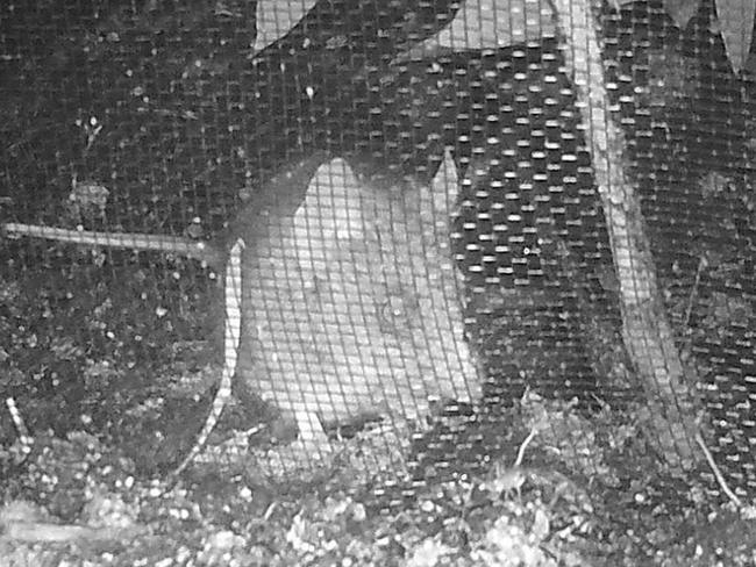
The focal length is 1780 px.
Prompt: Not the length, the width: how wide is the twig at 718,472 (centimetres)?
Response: 0.2 centimetres.

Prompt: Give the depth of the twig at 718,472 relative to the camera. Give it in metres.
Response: 0.505 metres.

